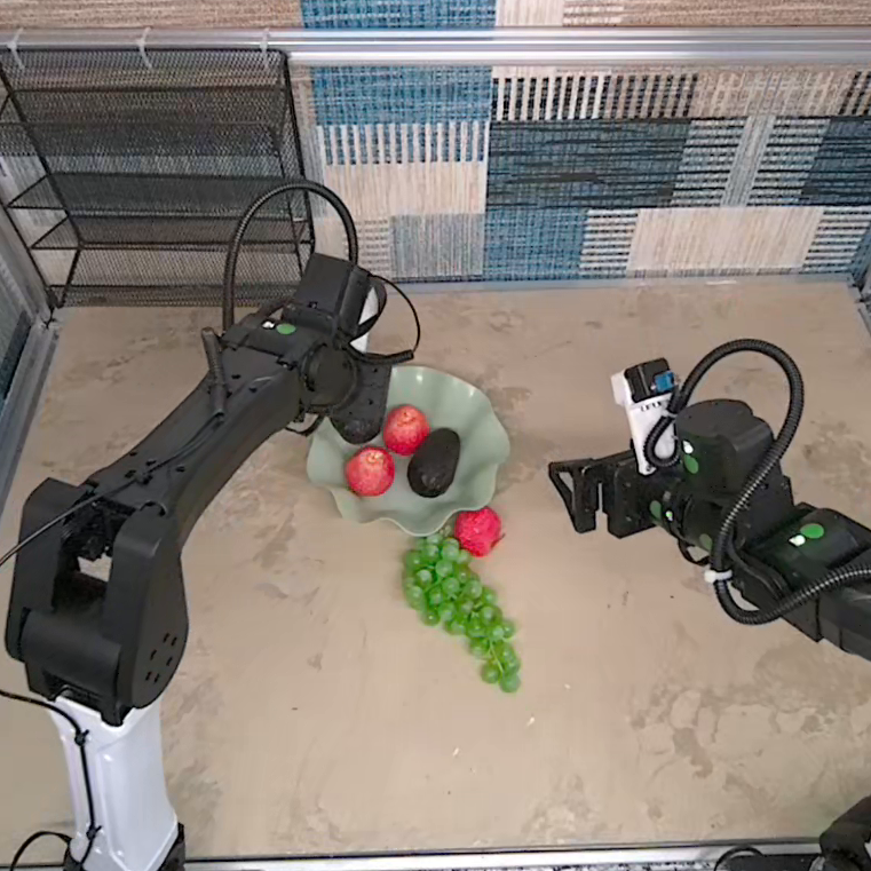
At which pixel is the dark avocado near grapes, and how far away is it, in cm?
(432, 467), 98.9 cm
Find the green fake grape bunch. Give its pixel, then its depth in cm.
(440, 580), 90.3 cm
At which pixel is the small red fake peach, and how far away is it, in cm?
(478, 531), 93.7 cm
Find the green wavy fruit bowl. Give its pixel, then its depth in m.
(448, 402), 1.047 m
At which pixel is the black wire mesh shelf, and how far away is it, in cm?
(131, 175), 112.6 cm
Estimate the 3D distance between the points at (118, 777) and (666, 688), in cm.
54.3
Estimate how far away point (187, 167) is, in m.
1.119
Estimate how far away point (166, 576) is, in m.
0.516
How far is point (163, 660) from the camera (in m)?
0.542
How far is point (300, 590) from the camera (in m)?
0.947
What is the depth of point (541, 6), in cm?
95.6
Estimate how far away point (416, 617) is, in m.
0.911
